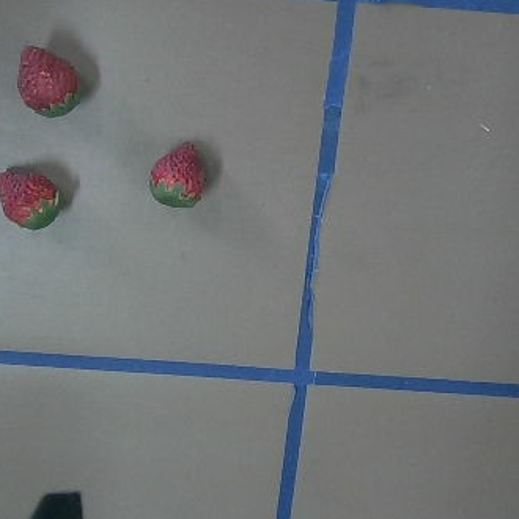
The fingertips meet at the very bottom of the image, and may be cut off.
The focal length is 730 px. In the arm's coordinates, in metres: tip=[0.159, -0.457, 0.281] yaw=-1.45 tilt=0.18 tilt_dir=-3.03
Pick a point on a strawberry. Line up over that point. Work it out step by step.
Strawberry: pixel (46, 79)
Going straight down, the gripper lands at: (270, 205)
Gap right in the image: about -0.115 m
Gap up in the image: about 0.078 m
Image right, in the arm's axes = (cos(yaw), sin(yaw)) = (cos(-1.45), sin(-1.45)) = (0.121, -0.993)
Image up, in the arm's axes = (-sin(yaw), cos(yaw)) = (0.993, 0.121)
Move = gap right * image right + gap up * image up = -0.115 * (0.121, -0.993) + 0.078 * (0.993, 0.121) = (0.064, 0.124) m
New position = tip + move = (0.159, -0.457) + (0.064, 0.124) = (0.223, -0.333) m
Length of the move = sqrt(0.064^2 + 0.124^2) = 0.140 m
Lined up to begin with (within 0.02 m)? 0.140 >= 0.02, so no
